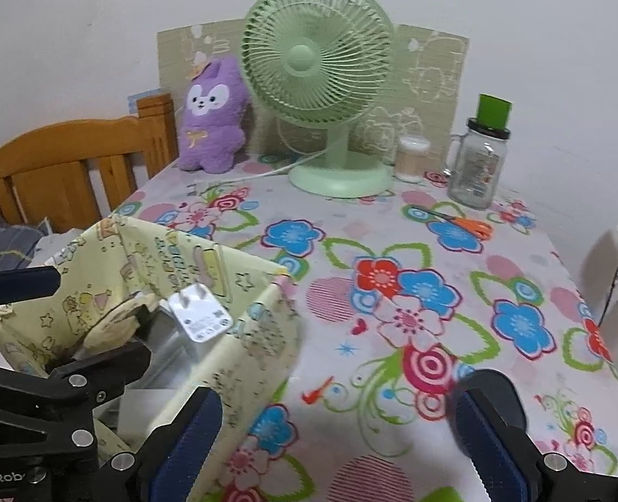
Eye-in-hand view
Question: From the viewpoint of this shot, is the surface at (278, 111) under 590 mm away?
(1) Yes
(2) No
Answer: 1

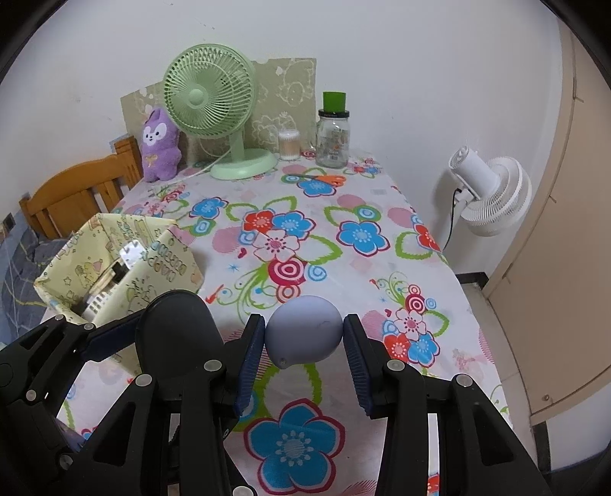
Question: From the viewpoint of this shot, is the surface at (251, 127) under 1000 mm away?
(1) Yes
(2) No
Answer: 1

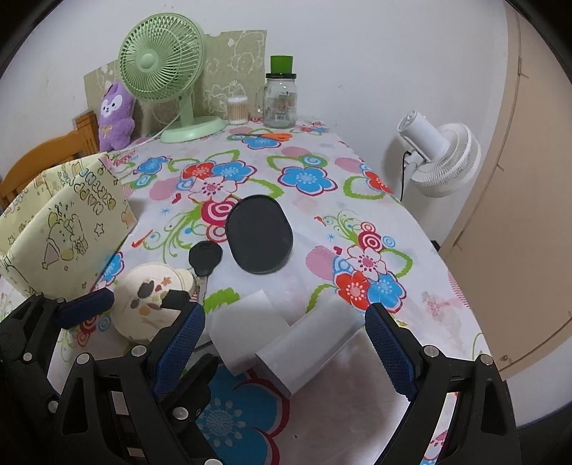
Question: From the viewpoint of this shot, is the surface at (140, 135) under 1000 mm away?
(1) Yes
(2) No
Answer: 1

